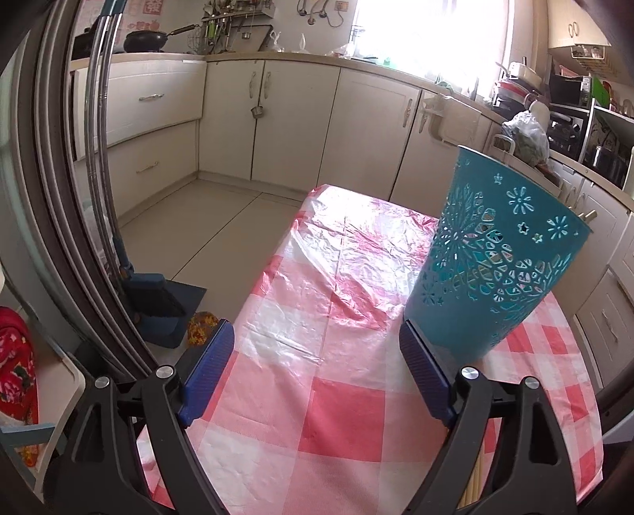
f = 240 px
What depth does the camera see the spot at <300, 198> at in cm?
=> Somewhere near 128.0 centimetres.
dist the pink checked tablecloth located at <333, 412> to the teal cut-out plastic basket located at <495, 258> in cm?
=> Roughly 14.2 centimetres in a straight line.
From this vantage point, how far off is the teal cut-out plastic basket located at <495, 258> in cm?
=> Depth: 11.9 centimetres.
